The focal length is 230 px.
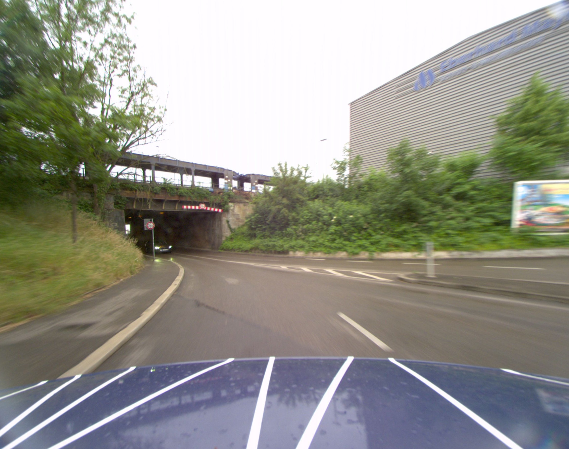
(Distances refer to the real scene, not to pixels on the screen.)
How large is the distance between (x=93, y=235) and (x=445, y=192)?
22134mm

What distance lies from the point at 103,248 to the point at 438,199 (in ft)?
68.5

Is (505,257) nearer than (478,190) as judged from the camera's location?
Yes

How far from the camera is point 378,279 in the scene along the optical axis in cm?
850

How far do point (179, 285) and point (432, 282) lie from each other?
27.3ft

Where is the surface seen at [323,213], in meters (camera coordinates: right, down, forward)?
(2.84, -0.77, 17.81)

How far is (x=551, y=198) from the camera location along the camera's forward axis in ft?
42.4

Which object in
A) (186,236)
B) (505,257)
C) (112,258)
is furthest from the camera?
(186,236)

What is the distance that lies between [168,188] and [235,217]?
7364mm

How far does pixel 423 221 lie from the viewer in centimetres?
1534

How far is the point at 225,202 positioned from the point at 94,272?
17384 millimetres

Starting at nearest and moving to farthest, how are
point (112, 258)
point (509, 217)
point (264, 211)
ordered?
1. point (112, 258)
2. point (509, 217)
3. point (264, 211)

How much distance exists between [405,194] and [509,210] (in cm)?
577

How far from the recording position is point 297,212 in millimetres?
20580

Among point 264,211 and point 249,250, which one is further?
point 264,211

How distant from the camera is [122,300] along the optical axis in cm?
573

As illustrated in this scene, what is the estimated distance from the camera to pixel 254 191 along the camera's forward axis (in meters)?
28.3

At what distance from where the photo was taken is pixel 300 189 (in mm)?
21027

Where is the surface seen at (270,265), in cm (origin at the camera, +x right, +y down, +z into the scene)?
(-89, 244, 1368)

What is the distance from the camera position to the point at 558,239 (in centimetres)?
1236

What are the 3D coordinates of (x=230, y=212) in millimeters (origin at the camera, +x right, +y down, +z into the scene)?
(-5924, -1230, 24716)

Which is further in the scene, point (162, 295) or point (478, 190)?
point (478, 190)

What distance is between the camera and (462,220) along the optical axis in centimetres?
1502
